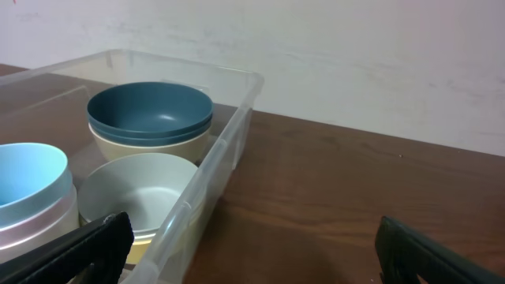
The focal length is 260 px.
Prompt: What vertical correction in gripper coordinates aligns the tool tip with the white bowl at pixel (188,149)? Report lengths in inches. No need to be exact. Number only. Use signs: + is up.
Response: -3

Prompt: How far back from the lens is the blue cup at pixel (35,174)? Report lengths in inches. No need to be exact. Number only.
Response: 8

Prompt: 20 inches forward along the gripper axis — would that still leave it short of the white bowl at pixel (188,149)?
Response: no

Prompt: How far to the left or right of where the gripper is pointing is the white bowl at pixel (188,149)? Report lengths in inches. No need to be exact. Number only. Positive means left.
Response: 3

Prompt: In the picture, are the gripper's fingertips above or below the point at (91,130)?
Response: below

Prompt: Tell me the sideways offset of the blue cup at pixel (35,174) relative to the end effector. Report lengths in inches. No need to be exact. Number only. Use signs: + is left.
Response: 7

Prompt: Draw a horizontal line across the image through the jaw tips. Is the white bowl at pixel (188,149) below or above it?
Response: above

